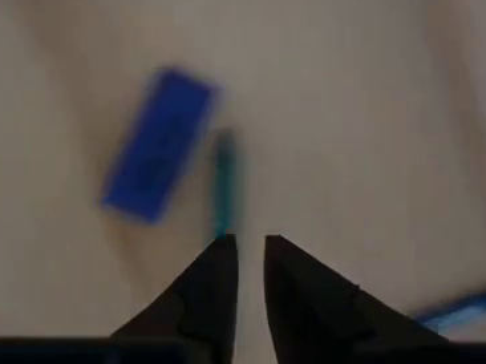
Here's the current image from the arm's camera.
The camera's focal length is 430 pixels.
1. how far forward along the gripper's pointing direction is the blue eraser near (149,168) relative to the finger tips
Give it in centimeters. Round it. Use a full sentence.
Measured along the approach axis, the fingertips are short of the blue eraser near (149,168) by 4 centimeters.
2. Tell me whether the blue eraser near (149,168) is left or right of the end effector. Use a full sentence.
From the hand's current position, the blue eraser near (149,168) is to the left.
